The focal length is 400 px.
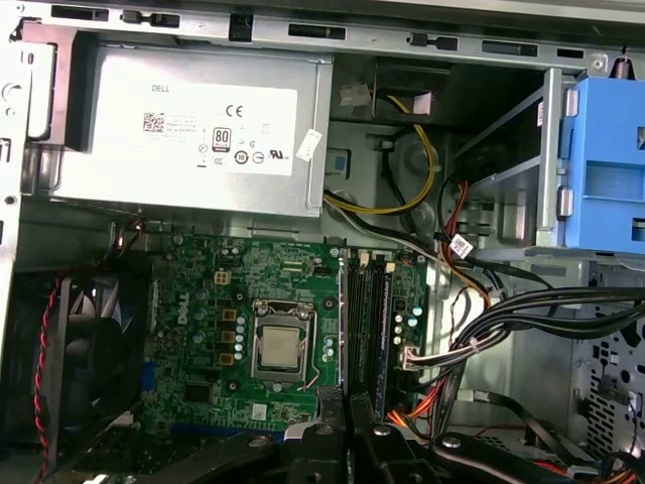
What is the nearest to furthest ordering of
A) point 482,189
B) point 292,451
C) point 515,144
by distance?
point 292,451 → point 515,144 → point 482,189

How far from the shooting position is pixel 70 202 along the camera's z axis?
21.5cm

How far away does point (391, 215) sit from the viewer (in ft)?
1.04

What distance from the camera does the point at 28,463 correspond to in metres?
0.20

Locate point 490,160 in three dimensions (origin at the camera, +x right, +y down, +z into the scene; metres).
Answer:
(0.115, -0.058, 0.270)

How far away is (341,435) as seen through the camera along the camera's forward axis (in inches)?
4.26

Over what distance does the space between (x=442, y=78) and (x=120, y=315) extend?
9.43 inches

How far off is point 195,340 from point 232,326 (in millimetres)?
32

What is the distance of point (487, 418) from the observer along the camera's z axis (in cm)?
34.2

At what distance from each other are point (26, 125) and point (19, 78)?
0.073 feet

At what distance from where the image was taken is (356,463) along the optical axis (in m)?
0.11

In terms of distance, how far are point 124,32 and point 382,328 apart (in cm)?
26.0

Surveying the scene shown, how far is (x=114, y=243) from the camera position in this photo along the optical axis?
28.4 centimetres

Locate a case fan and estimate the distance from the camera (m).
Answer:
(92, 353), 0.221 m

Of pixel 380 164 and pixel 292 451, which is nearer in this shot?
pixel 292 451

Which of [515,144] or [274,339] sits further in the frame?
[274,339]

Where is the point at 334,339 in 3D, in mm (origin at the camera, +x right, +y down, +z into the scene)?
(11, 77, 333)

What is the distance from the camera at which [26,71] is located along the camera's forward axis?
0.18 m
